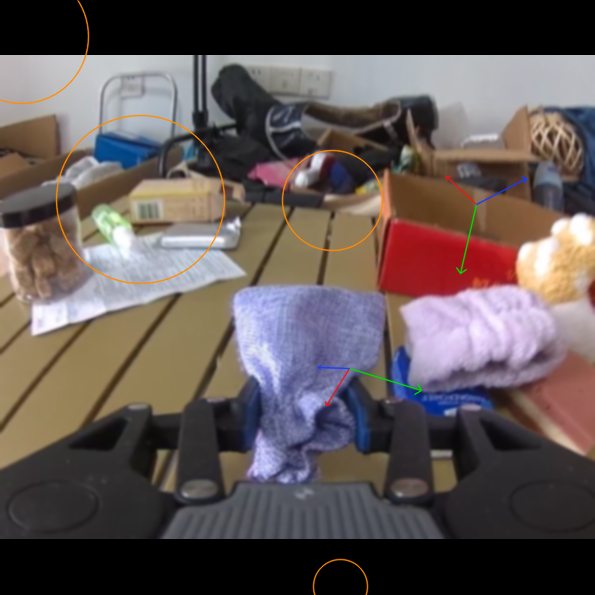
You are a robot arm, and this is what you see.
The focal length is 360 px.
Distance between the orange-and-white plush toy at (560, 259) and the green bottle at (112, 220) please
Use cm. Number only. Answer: 45.5
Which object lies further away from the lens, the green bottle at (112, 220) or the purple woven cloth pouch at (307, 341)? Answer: green bottle
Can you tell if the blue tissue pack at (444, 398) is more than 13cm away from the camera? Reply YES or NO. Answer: YES
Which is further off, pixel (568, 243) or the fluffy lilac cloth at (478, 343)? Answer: pixel (568, 243)
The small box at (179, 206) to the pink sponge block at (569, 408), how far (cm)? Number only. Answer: 45.3
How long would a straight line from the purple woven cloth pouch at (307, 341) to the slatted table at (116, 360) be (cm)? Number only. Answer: 16.5
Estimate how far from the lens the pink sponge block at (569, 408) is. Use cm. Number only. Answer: 16.8
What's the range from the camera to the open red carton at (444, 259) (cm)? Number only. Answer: 30.1
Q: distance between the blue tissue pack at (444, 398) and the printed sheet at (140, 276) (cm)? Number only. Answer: 28.5
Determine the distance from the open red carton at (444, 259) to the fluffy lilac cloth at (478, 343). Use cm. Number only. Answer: 14.8
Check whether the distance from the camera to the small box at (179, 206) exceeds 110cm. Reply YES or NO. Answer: NO
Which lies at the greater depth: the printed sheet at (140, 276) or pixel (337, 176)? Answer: pixel (337, 176)
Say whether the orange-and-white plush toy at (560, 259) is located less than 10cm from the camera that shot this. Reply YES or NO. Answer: NO
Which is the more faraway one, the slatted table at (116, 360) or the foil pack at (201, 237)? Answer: foil pack
